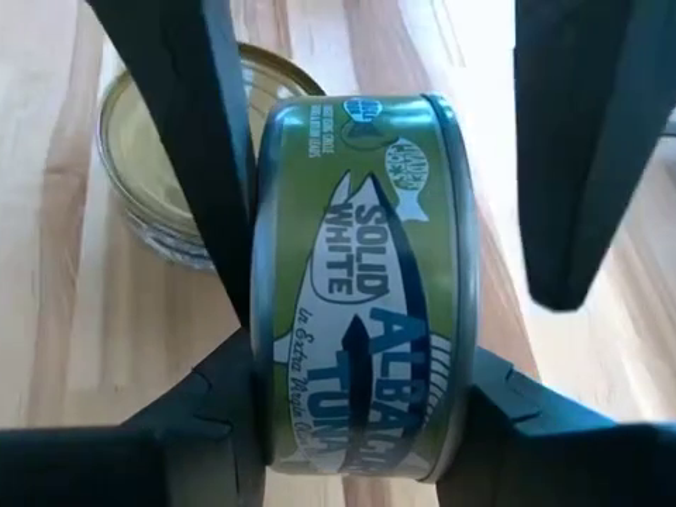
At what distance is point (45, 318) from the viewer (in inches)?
5.65

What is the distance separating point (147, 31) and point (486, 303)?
0.171 meters

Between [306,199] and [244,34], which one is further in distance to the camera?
[244,34]

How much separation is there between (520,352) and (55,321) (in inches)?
6.90

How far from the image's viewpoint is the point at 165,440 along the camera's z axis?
0.126ft

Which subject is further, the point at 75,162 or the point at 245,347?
the point at 75,162

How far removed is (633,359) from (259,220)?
0.202 metres

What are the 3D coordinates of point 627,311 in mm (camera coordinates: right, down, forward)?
(131, 27, 218)

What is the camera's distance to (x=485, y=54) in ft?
0.884

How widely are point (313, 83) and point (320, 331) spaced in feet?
0.430

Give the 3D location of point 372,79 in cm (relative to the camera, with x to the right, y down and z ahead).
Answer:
(1.7, -8.9, 23.5)

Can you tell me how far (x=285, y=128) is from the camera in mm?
76

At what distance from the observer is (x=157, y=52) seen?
6.1 centimetres

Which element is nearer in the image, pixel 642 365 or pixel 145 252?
pixel 145 252

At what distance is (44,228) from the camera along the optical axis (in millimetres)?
155

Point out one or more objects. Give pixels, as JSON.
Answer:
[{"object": "gold-lidded tin", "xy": [157, 157]}]

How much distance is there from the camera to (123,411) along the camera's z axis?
139mm

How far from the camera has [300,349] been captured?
0.221 ft
